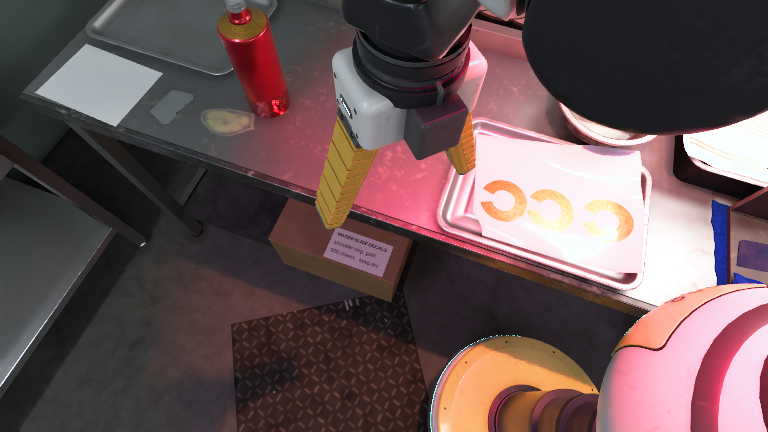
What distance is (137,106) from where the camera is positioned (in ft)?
2.64

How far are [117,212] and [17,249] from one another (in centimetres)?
32.8

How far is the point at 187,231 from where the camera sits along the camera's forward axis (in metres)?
1.47

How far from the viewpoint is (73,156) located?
163.5cm

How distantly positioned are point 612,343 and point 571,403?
811 millimetres

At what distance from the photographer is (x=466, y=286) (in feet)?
4.74

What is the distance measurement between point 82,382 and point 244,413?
1.757 ft

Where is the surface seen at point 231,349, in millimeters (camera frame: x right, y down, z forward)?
(-506, 443, 1337)

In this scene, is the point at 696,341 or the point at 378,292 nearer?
the point at 696,341

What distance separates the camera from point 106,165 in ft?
5.32

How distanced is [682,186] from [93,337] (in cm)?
170.2

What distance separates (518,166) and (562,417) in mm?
450

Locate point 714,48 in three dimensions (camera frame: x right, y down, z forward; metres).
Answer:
(0.094, -0.048, 0.114)

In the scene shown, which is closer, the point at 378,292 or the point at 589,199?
the point at 589,199

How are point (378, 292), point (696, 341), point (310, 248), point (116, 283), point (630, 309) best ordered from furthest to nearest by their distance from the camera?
point (116, 283) → point (378, 292) → point (310, 248) → point (630, 309) → point (696, 341)

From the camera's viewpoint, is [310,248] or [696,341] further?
[310,248]

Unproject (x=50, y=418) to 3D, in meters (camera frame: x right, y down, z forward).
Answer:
(-1.028, 0.624, 1.242)

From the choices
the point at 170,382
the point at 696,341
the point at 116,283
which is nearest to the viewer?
the point at 696,341

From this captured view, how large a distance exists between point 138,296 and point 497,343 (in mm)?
1207

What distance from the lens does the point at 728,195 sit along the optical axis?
74.7 cm

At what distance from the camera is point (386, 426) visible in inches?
49.12

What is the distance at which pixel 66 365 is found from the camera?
1306 millimetres

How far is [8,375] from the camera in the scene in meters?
1.11
